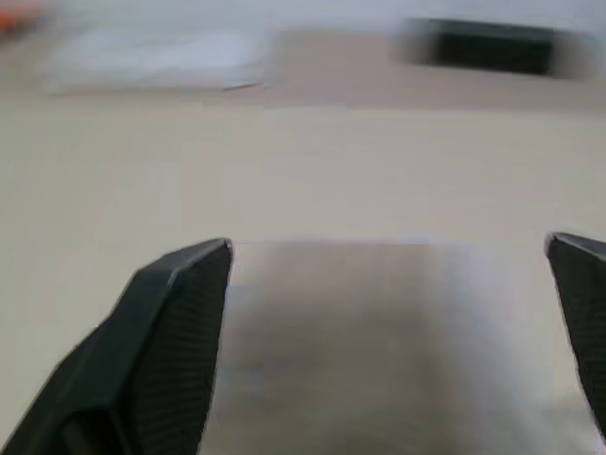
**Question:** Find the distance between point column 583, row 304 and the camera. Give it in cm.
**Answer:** 8.5 centimetres

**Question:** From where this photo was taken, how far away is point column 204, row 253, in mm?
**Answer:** 87 millimetres

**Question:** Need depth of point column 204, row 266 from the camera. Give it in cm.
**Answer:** 8.6 centimetres

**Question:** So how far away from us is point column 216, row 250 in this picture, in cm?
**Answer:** 9.2 centimetres

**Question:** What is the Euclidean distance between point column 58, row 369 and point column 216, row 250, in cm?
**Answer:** 3.5 centimetres

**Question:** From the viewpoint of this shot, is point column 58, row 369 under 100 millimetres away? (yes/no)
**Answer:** Yes

